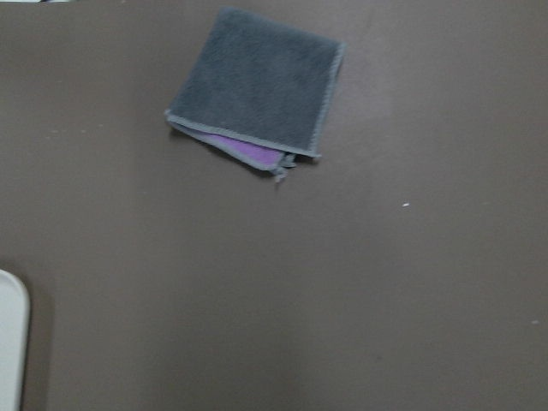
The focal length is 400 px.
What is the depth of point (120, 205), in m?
0.35
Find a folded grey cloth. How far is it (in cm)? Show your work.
Pixel: (256, 80)
Endpoints: (199, 55), (322, 120)
Span in the image = √((322 − 199)² + (120 − 55)²) = 139 px
Actual span ≈ 13.6 cm
Distance from the camera = focal length × actual span / span in the image = 400 × 13.6 / 139 = 39.1 cm
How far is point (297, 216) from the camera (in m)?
0.34
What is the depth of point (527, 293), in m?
0.31
